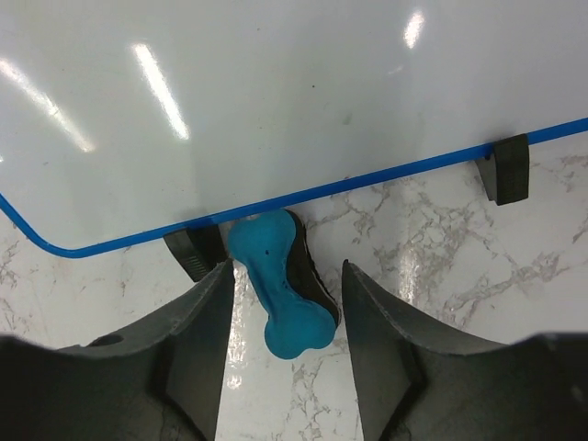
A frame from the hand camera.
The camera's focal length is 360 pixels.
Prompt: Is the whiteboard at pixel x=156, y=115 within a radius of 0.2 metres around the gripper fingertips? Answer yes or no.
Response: yes

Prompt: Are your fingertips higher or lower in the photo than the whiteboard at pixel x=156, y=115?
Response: lower

